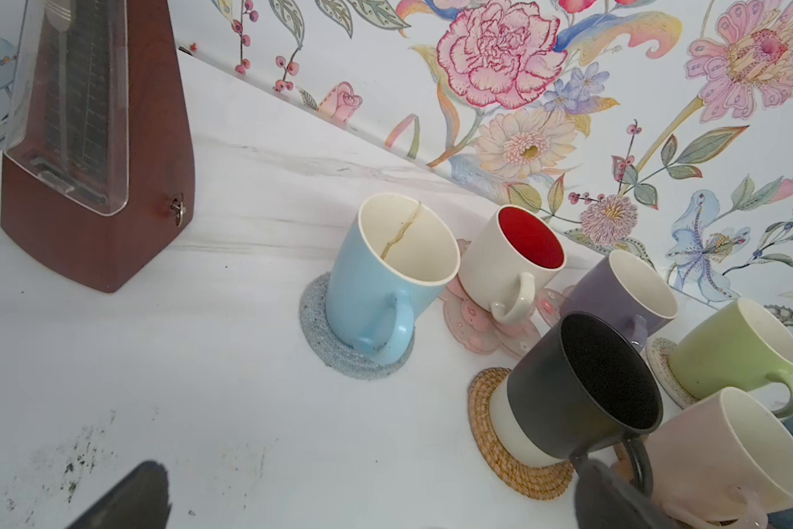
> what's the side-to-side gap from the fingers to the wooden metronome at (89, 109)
Probably 15.6 cm left.
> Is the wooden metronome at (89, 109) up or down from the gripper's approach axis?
Move the gripper up.
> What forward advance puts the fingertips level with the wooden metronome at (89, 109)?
Estimated 18.5 cm.
